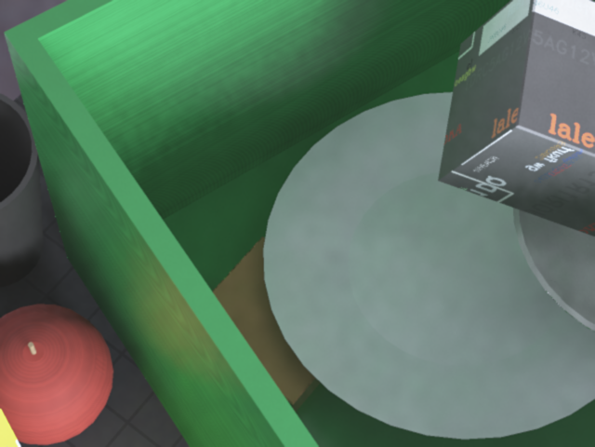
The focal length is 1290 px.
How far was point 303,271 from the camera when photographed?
0.68m

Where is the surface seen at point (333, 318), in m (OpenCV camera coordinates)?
(0.019, 0.049, 0.666)

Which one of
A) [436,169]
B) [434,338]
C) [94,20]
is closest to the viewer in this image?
[94,20]

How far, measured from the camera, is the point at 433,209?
70.3 cm

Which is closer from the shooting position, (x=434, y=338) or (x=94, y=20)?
(x=94, y=20)

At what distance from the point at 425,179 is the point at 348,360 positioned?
12.2cm

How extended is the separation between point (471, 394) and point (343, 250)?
0.11 m

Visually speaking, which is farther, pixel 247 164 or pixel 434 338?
pixel 247 164

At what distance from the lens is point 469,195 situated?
70.7cm

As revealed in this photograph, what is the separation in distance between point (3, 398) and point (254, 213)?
18.2cm

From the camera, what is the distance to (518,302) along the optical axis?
2.206 ft

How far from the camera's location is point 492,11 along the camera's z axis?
761mm

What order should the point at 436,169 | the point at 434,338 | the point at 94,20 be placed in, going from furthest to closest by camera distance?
the point at 436,169
the point at 434,338
the point at 94,20

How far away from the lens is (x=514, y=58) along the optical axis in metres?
0.54

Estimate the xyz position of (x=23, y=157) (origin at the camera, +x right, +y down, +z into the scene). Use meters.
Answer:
(-0.141, -0.034, 0.663)

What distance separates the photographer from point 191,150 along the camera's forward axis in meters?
0.67

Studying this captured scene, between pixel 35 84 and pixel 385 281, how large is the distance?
244mm

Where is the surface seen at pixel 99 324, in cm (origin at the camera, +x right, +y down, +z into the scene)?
(-10.7, 5.5, 69.6)

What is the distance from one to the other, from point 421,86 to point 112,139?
227 mm

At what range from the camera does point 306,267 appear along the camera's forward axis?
0.68 metres

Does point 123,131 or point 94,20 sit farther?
point 123,131

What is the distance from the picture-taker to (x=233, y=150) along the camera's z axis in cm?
70.4

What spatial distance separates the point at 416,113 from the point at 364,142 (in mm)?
34
